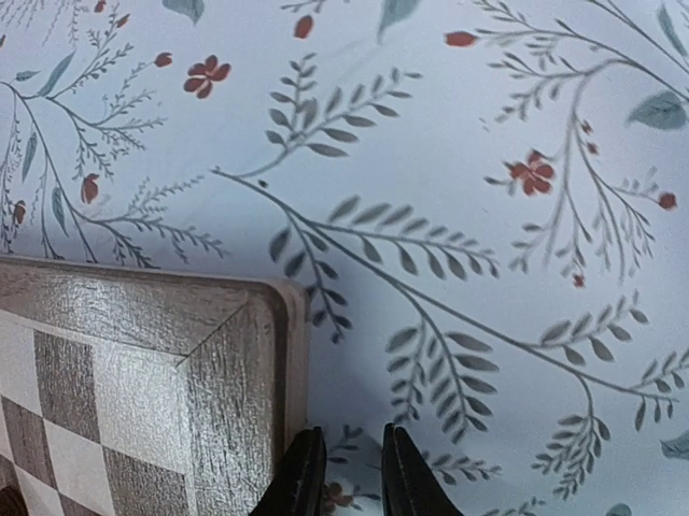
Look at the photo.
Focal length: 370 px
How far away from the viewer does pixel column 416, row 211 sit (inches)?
Roughly 3.8in from the viewpoint.
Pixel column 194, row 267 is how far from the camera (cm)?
10.5cm or so.
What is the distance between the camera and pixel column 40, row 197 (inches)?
Its depth is about 4.6in.
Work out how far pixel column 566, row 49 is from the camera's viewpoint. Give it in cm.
Estimated at 9.1cm.
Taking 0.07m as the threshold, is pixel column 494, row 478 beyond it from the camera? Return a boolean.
True
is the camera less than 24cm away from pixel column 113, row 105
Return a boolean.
True
